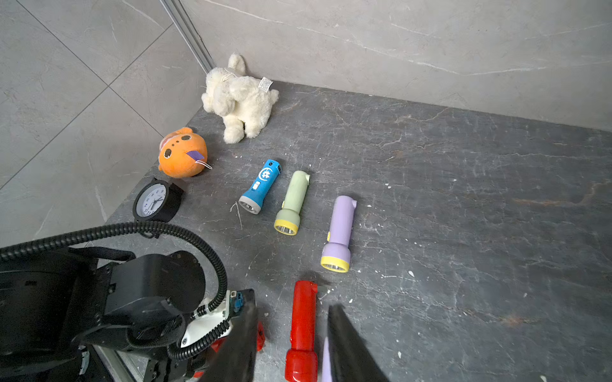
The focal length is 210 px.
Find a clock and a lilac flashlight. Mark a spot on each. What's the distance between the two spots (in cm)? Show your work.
Clock: pixel (158, 199), depth ≈ 52.1 cm
Lilac flashlight: pixel (336, 253), depth ≈ 33.7 cm
Difference across the image ≈ 40.4 cm
Depth difference = 52.1 − 33.7 = 18.4 cm
Distance = √(difference across the image² + depth difference²) = √(40.4² + 18.4²) = 44.4 cm
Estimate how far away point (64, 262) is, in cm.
18.6
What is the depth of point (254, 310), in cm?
8.5
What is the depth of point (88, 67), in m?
0.53
